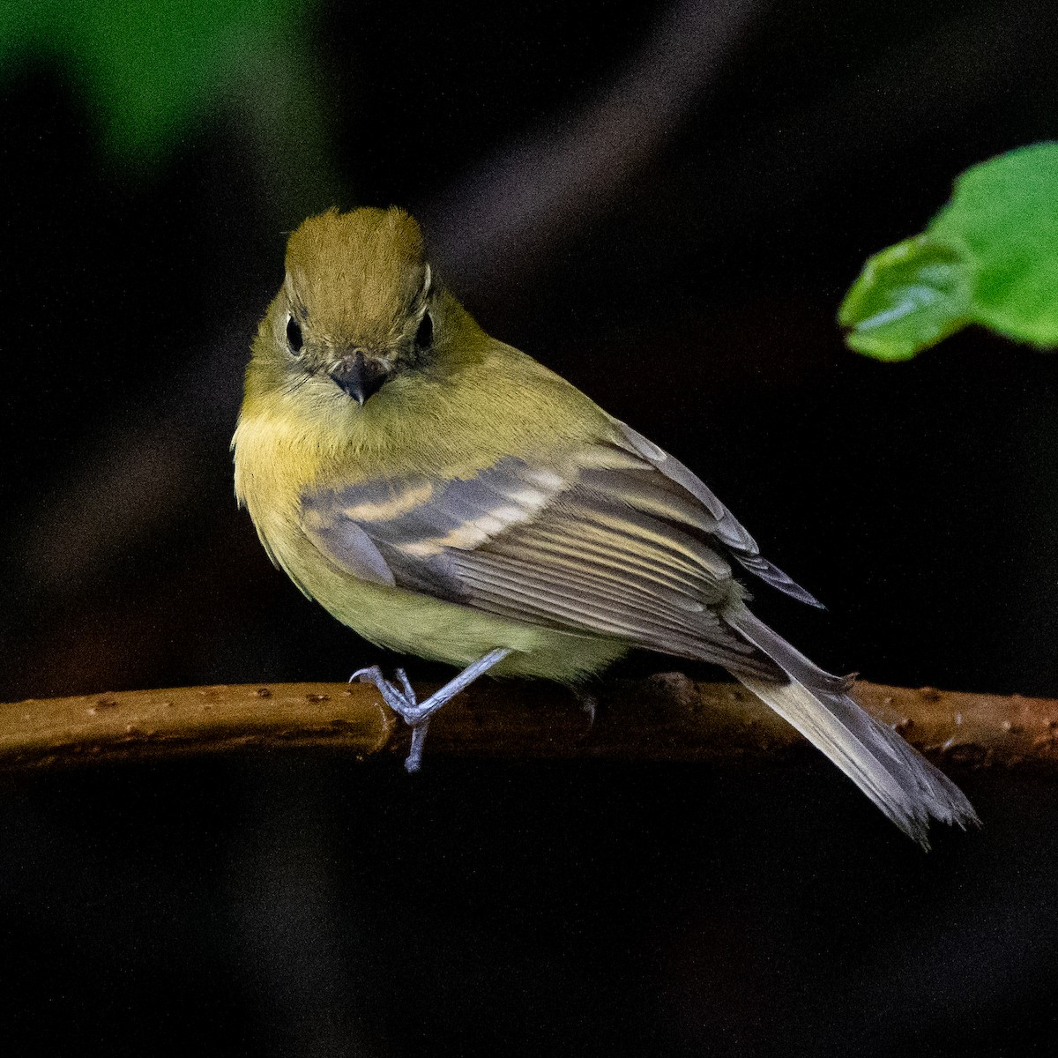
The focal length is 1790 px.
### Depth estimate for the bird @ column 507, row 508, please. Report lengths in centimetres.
Approximately 26.3 centimetres.

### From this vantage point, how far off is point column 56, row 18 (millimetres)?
It's about 212 millimetres away.

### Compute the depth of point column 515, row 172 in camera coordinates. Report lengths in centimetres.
26.3 centimetres.

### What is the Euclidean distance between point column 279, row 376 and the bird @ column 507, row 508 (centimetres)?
roughly 3.9 centimetres

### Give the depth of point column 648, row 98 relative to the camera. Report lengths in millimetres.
Maybe 262 millimetres.

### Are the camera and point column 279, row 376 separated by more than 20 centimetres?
Yes.

